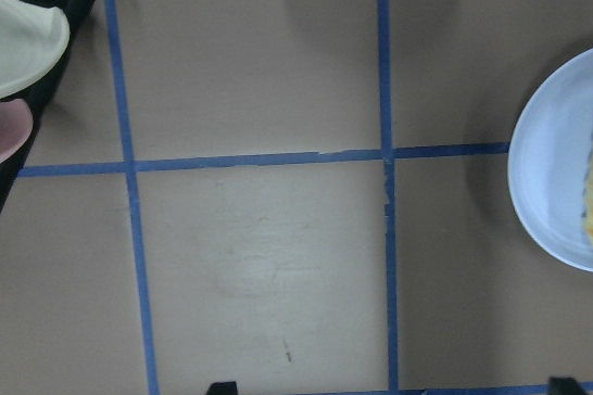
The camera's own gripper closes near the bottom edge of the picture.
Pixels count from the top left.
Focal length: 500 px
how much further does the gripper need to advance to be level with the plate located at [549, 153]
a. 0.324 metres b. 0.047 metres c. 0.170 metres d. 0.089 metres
a
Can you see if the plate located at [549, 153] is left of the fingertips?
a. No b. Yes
a
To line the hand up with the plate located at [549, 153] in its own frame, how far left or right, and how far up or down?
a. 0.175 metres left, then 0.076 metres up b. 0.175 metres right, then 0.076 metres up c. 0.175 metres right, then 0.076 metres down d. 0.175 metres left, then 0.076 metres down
b
